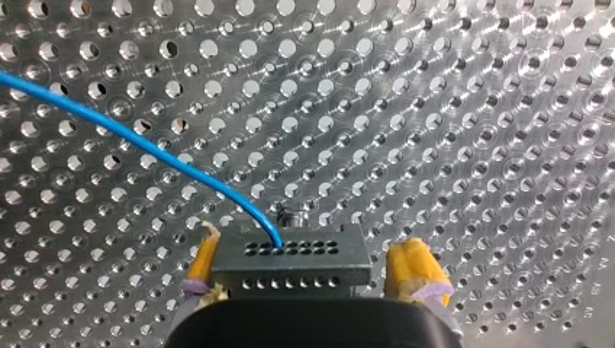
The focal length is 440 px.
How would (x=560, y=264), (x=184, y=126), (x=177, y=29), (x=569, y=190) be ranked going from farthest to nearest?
1. (x=560, y=264)
2. (x=569, y=190)
3. (x=184, y=126)
4. (x=177, y=29)

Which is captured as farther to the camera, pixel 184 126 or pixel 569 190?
pixel 569 190

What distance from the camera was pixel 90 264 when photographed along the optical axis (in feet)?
0.880

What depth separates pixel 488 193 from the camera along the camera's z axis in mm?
259

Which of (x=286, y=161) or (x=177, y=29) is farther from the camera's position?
(x=286, y=161)

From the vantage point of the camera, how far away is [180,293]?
27.7 centimetres

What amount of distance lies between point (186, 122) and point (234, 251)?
0.402 feet

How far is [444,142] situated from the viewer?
0.805 feet

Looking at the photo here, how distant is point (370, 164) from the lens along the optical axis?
249 millimetres

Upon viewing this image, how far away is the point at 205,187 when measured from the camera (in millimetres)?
251

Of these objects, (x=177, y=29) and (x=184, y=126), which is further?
(x=184, y=126)

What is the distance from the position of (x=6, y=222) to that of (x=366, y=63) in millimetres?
225

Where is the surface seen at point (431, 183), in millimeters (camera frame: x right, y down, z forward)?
(71, -2, 255)

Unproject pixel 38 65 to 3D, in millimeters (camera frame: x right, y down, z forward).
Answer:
(-137, -61, 221)

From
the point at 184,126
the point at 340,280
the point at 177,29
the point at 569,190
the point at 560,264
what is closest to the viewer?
the point at 340,280

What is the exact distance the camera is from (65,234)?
0.259 metres

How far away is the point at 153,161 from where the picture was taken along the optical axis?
0.801 feet

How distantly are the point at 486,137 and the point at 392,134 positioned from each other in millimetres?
53

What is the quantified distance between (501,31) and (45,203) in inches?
10.44

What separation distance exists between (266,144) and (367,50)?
0.240 feet

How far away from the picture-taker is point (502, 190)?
0.258 metres

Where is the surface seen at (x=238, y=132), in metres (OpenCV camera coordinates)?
(-0.039, -0.029, 0.238)
